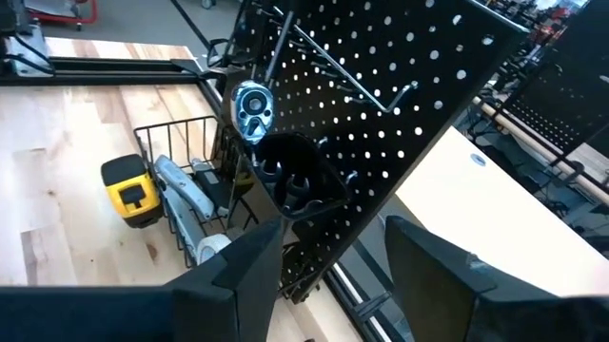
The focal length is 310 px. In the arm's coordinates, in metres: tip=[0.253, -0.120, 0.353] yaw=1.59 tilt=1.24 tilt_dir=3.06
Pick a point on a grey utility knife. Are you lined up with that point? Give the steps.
Grey utility knife: at (191, 191)
Spot straight below the gripper: below the image
Gap right in the image: about -0.106 m
Gap up in the image: about 0.265 m
Image right, in the arm's axes = (cos(yaw), sin(yaw)) = (cos(1.59), sin(1.59)) = (-0.019, 1.000)
Image up, in the arm's axes = (-sin(yaw), cos(yaw)) = (-1.000, -0.019)
Move = gap right * image right + gap up * image up = -0.106 * (-0.019, 1.000) + 0.265 * (-1.000, -0.019) = (-0.263, -0.111) m
Target = tip + move = (0.253, -0.120) + (-0.263, -0.111) = (-0.010, -0.231) m
Distance to move = sqrt((-0.263)^2 + (-0.111)^2) = 0.285 m
Lined up (within 0.02 m)? 0.285 >= 0.02, so no
